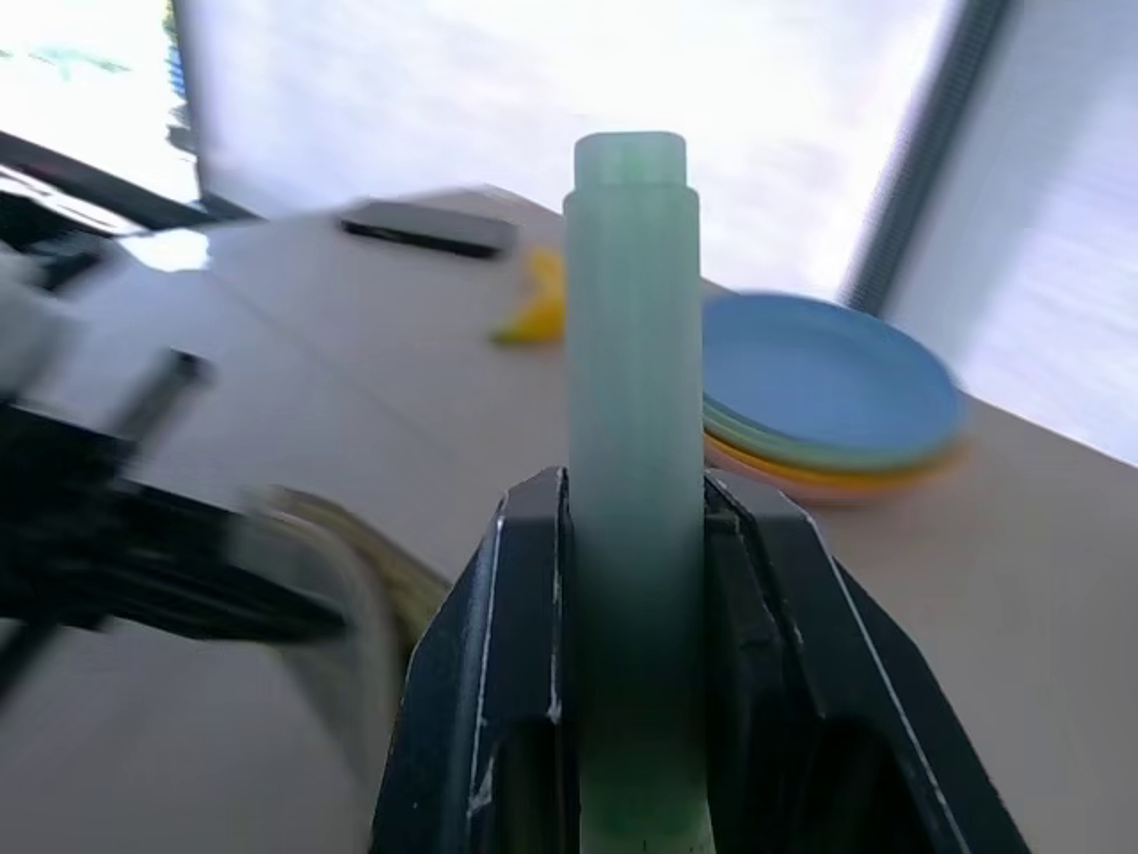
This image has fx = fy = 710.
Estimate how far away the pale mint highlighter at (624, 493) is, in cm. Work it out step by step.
Real span ≈ 1.5 cm
Edges: (569, 495), (702, 492)
Span in the image = sqrt((702 - 569)^2 + (495 - 492)^2) = 133 px
Distance = focal length * real span / span in the image = 710 * 1.5 / 133 = 8.0 cm
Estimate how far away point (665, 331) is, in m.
0.077
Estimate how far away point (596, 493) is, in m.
0.077
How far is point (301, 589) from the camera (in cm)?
21.2
